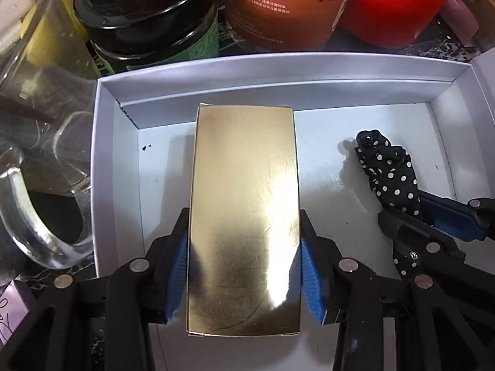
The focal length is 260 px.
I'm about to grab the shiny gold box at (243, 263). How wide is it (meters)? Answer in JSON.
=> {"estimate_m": 0.043}
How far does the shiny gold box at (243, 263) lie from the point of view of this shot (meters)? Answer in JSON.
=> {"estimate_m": 0.093}
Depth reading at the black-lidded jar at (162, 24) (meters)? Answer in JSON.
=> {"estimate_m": 0.101}
